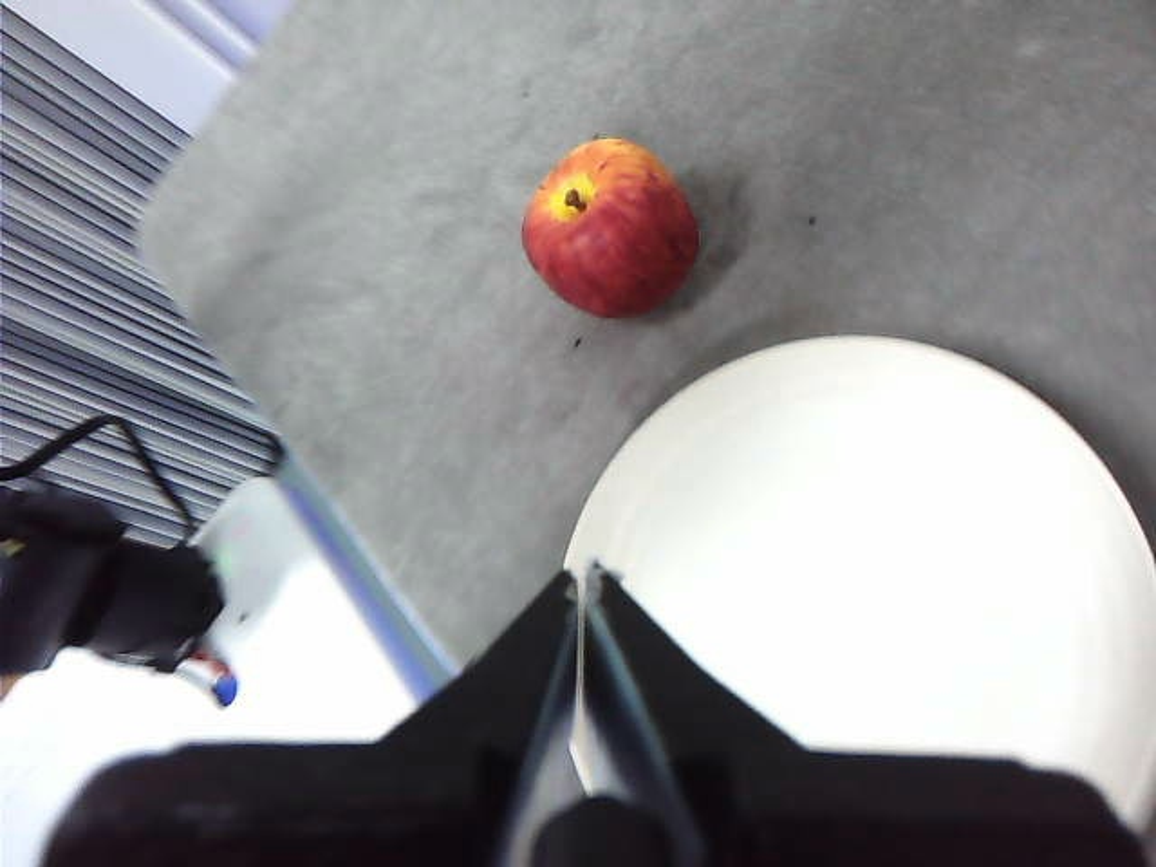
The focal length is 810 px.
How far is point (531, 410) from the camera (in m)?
0.401
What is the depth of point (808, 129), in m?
0.374
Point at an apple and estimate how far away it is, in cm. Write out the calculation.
Pixel: (607, 226)
Opposite edges: (551, 170), (673, 292)
Apparent span = √((673 − 551)² + (292 − 170)²) = 173 px
Physical span ≈ 7.5 cm
Distance from the camera = focal length × physical span ÷ apparent span = 810 × 7.5 ÷ 173 = 35.1 cm
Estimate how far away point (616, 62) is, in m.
0.454
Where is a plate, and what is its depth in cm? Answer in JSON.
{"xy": [876, 537], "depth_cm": 29.8}
